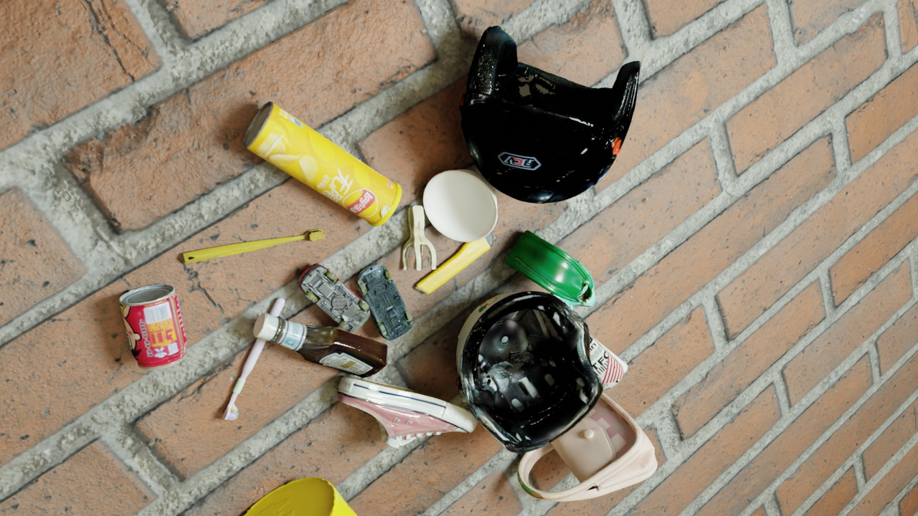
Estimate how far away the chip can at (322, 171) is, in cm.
88.8
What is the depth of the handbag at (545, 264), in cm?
107.6
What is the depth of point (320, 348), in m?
0.926
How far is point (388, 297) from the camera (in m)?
0.984
